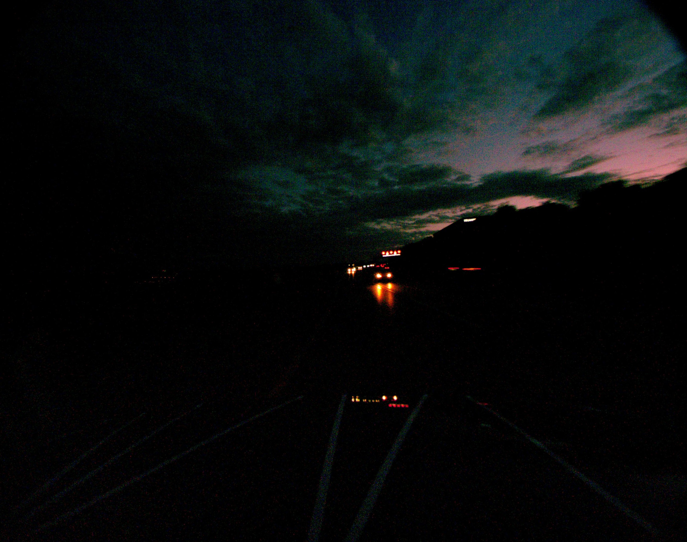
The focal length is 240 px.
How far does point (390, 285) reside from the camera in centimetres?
2290

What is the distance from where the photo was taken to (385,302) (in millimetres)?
12109

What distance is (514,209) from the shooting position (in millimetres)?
56366

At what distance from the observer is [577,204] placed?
1565 inches

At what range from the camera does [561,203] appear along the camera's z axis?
45450mm

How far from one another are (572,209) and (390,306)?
177 feet

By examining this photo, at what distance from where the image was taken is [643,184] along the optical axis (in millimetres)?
31769

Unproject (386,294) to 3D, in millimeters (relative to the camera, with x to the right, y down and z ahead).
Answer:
(2703, 1344, 15881)

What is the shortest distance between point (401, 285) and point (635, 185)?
120 feet

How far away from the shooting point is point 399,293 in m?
15.6

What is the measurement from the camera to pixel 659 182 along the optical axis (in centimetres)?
3169

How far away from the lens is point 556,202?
46821 mm

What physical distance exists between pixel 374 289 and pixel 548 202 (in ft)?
160

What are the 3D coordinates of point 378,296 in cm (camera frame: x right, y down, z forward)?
(203, 140, 1459)

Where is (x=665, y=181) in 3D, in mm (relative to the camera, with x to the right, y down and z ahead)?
(36741, -10523, 27650)
